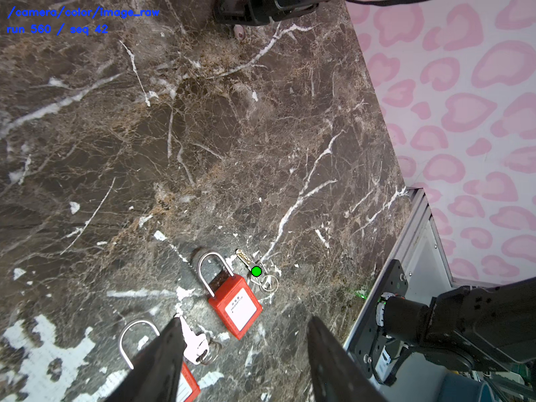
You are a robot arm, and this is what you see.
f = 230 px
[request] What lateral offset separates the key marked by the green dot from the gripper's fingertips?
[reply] right 1.7cm
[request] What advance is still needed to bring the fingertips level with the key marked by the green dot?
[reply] roughly 14.1cm
